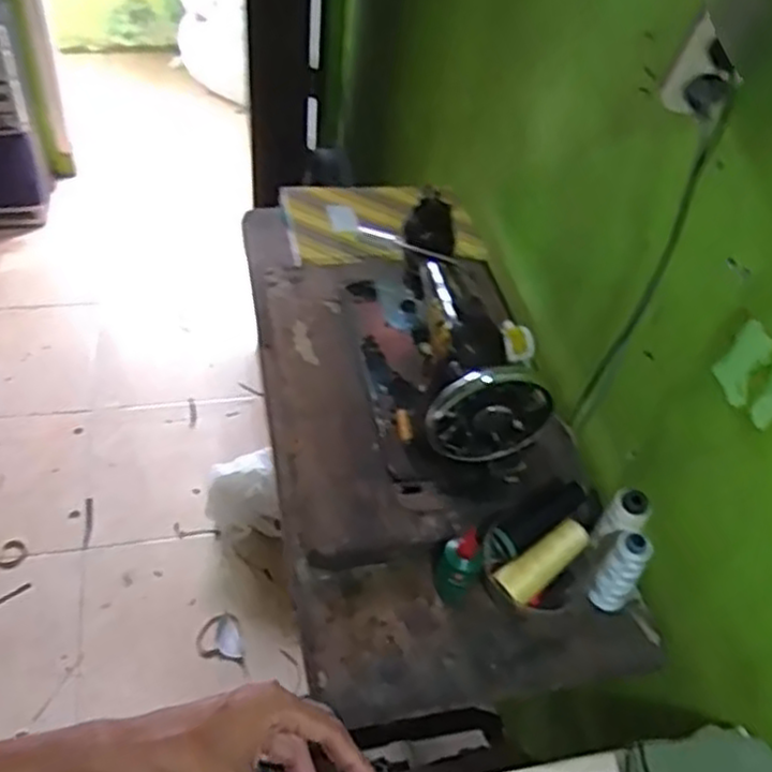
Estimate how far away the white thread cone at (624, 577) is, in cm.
83.7
